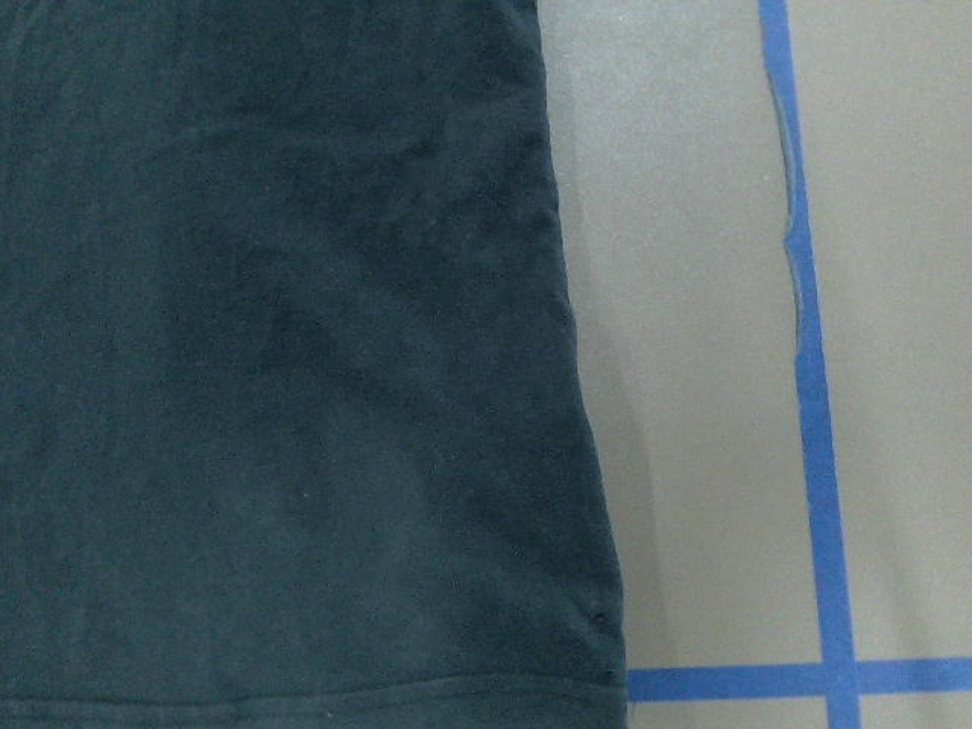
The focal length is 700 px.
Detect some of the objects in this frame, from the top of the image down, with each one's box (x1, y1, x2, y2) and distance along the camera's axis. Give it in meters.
- dark teal cloth: [0, 0, 626, 729], 0.235 m
- blue tape: [759, 0, 861, 729], 0.226 m
- blue tape: [858, 658, 972, 694], 0.216 m
- blue tape: [627, 664, 826, 702], 0.218 m

